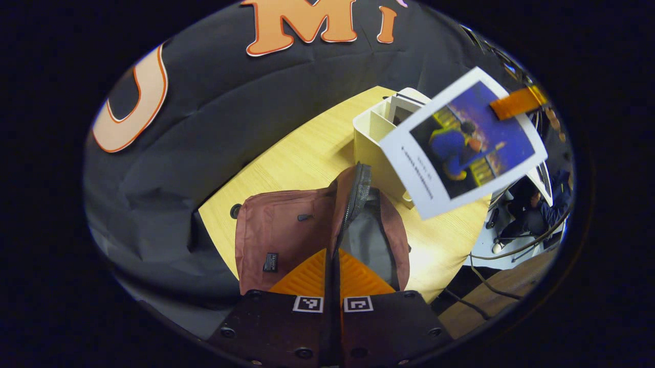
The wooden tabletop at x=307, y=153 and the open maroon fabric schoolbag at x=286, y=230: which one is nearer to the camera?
The open maroon fabric schoolbag is the nearer one.
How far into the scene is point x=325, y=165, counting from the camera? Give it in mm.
Point x=325, y=165 sits about 526 mm away.
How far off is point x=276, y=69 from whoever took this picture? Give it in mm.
It's roughly 309 mm from the lens.
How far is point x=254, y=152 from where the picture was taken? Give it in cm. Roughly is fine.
The camera is 53 cm from point x=254, y=152.
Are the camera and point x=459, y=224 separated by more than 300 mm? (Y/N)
Y.
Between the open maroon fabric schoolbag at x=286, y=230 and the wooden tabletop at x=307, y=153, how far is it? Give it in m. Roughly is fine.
Close to 0.32 m.
